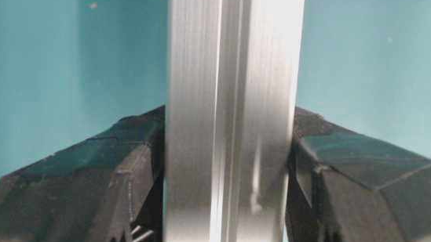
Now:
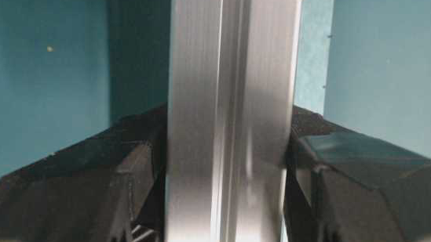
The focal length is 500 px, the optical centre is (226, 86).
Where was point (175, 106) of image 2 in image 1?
moved
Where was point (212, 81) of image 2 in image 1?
moved
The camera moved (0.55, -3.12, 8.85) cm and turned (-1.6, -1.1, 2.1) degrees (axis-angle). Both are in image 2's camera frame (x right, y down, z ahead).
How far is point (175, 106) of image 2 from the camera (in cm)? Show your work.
Match in image 1: it moved, so can't triangulate
Estimated depth ≈ 11.7 cm
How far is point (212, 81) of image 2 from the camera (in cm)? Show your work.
Match in image 1: it moved, so can't triangulate
Estimated depth ≈ 11.6 cm
